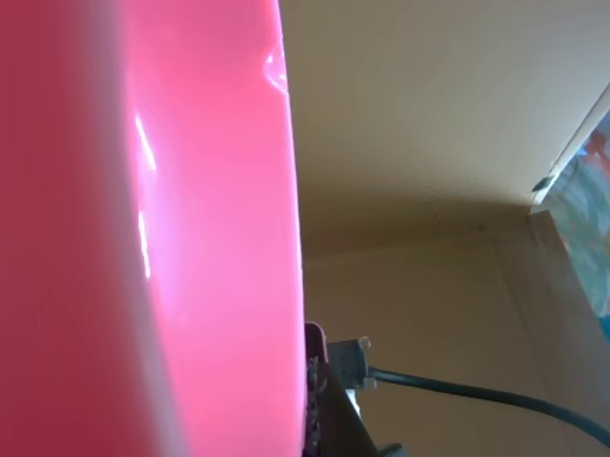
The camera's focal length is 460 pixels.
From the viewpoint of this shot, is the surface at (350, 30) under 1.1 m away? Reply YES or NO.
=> YES
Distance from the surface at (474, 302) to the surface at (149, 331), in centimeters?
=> 88.1 cm
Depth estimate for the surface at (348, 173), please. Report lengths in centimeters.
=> 72.8 cm
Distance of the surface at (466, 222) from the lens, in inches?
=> 36.4 in
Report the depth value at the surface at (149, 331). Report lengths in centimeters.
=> 6.1 cm
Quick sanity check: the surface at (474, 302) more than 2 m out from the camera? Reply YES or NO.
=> NO
